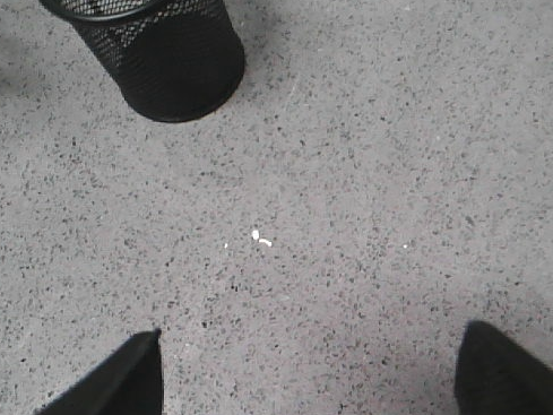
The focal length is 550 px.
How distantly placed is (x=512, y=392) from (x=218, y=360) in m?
0.22

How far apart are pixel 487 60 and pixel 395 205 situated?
0.11 meters

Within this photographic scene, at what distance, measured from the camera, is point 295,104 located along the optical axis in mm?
342

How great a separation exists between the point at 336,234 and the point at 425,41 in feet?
0.45

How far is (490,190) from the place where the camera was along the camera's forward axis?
29.9cm

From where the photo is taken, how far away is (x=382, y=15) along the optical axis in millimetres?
357

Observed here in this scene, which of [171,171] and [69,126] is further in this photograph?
[69,126]

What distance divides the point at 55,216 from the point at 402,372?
0.22 m

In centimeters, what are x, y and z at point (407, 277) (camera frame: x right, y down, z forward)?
(6.9, 3.7, 28.9)

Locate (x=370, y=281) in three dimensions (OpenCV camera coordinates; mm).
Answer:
(50, 39, 292)

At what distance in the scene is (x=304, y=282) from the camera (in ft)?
0.98

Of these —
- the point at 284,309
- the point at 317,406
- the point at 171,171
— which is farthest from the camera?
the point at 171,171

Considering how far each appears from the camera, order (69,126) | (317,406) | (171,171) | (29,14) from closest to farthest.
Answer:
1. (317,406)
2. (171,171)
3. (69,126)
4. (29,14)

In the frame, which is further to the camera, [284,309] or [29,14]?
[29,14]

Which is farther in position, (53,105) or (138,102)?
(53,105)

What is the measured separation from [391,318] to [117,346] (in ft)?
0.48

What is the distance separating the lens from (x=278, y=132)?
1.103 feet

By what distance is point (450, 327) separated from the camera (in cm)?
27.6

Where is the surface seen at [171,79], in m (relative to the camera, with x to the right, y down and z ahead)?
(-0.058, -0.071, 0.314)

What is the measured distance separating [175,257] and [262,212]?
0.06m

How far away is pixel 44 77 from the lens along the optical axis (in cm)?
38.2

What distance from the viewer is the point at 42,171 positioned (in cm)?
35.4

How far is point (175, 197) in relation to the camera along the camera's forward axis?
1.086 feet
